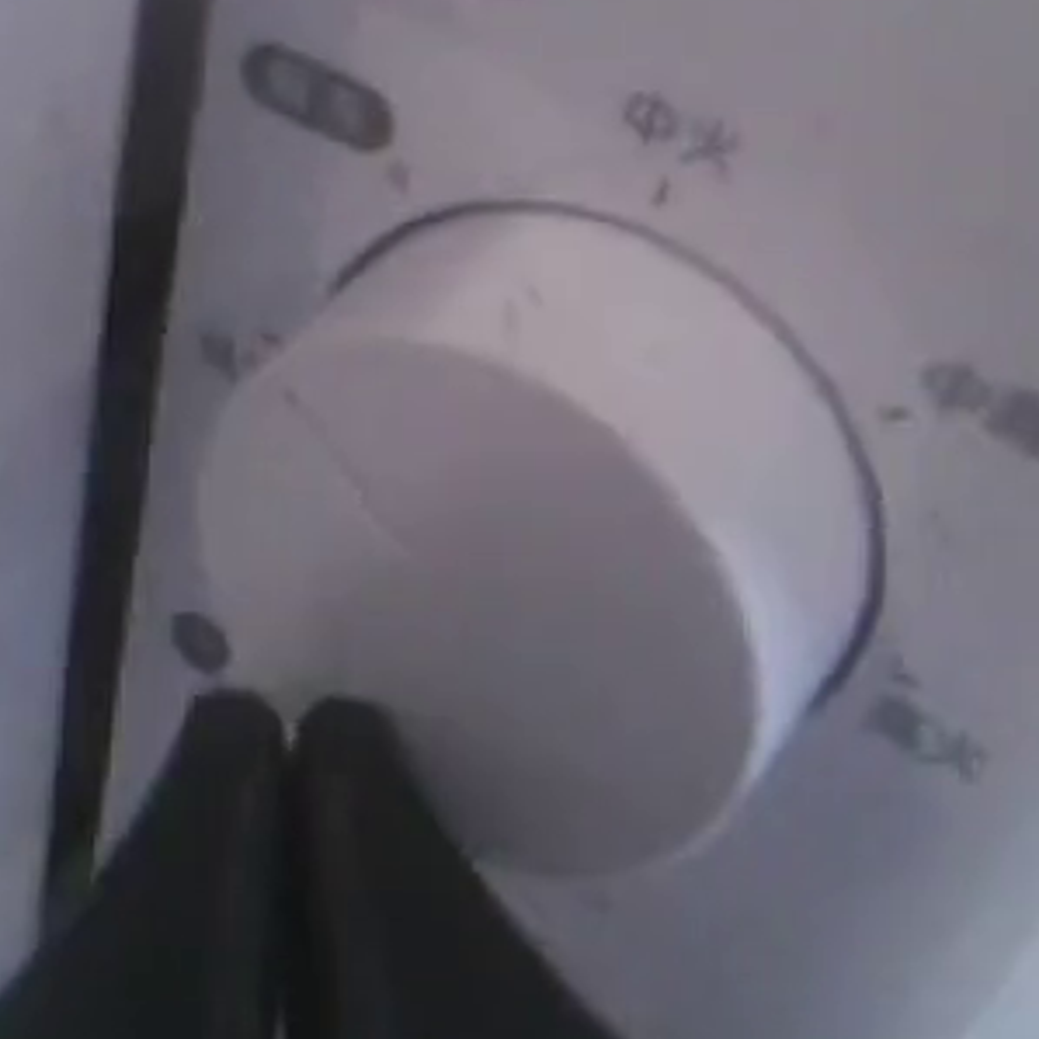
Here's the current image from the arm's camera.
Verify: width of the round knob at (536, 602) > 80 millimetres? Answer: No.
